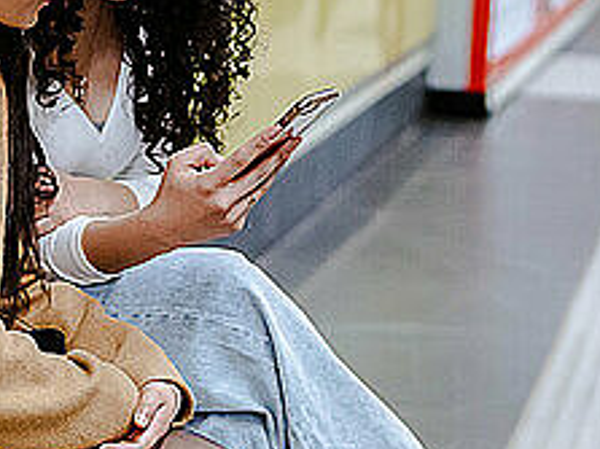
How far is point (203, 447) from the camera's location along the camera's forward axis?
197 cm

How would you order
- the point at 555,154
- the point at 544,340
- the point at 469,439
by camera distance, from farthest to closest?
1. the point at 555,154
2. the point at 544,340
3. the point at 469,439

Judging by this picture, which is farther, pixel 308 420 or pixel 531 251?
pixel 531 251

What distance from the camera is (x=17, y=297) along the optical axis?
79.3 inches

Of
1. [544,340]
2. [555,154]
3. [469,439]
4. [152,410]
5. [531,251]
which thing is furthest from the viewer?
[555,154]

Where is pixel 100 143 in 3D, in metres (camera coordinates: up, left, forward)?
(0.10, 0.25, 2.34)

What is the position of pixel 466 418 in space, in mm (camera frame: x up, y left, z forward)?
(-394, -340, 3797)

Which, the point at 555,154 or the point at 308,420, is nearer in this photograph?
the point at 308,420

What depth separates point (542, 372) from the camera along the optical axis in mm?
4118

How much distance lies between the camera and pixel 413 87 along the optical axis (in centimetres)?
699

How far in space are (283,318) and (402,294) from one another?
8.42 ft

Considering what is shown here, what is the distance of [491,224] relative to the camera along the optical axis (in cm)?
547

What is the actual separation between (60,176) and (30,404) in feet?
1.91

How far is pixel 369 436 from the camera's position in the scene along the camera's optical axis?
2127 mm

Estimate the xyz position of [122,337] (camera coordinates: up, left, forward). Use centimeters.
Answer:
(-12, 19, 205)

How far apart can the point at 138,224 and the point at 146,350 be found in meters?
0.17

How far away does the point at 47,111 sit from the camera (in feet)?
7.52

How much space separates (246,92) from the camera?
467 centimetres

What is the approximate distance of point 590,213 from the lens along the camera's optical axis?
18.6ft

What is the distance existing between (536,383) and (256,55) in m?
1.25

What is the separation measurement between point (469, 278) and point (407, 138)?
193 centimetres

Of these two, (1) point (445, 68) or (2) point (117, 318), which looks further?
(1) point (445, 68)

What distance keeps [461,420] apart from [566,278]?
122cm
